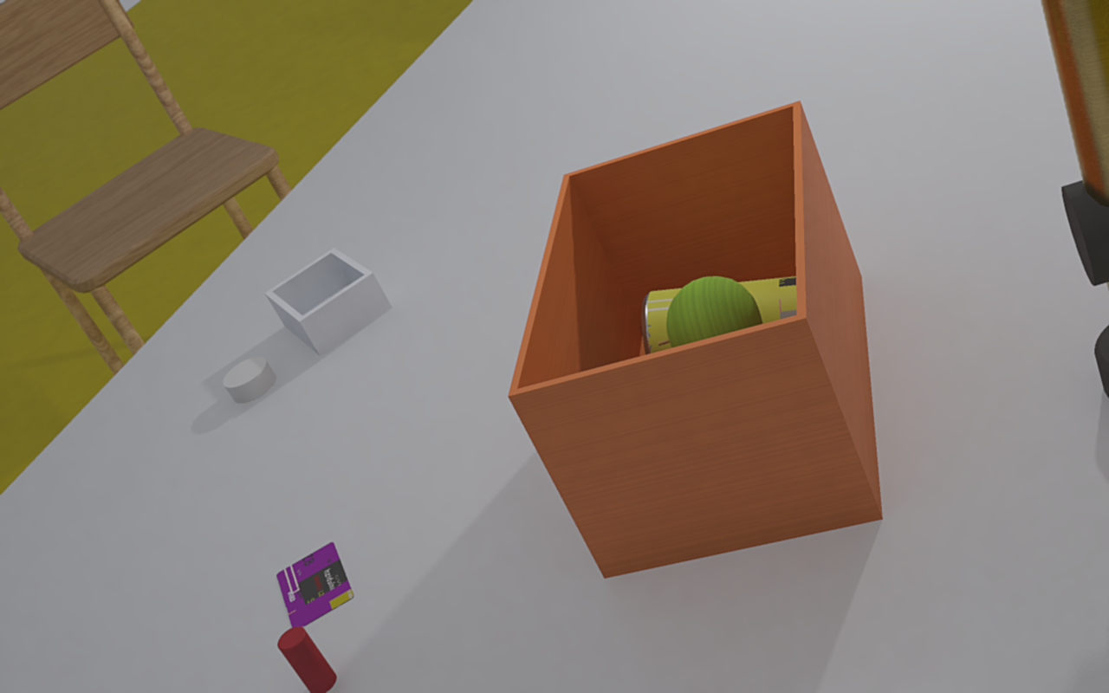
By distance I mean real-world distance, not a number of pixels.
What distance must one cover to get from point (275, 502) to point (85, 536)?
22.1 centimetres

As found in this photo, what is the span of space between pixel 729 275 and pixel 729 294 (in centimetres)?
23.0

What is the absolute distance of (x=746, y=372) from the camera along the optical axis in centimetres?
89.7

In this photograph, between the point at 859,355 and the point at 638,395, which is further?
the point at 859,355

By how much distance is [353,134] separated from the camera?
1.974 meters

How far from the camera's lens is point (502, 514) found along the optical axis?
112.6 cm

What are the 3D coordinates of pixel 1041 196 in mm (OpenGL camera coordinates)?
(402, 124, -1183)

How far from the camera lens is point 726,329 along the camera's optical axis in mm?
967

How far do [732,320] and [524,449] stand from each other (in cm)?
28.2

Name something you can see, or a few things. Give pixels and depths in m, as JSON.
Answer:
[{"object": "cap", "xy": [249, 379], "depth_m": 1.445}, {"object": "card", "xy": [314, 586], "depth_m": 1.148}]

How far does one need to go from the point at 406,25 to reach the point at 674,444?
379.4cm

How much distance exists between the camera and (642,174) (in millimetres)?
1158

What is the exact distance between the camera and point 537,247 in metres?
1.475

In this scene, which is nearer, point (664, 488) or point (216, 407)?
point (664, 488)

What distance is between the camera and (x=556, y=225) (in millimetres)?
1103

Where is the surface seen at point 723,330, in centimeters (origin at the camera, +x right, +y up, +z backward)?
(11.4, 1.1, -96.7)

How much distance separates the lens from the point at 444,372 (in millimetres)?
1344

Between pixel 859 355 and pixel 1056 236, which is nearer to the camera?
pixel 859 355
